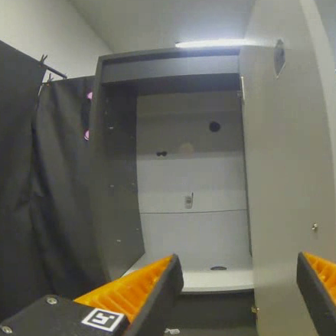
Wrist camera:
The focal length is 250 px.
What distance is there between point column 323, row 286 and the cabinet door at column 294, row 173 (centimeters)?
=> 14.7
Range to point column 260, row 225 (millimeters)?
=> 411
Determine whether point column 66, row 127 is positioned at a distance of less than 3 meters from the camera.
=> yep
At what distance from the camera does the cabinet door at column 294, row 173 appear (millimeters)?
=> 217
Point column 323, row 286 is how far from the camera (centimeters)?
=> 9.3
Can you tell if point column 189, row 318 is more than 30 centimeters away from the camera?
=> yep
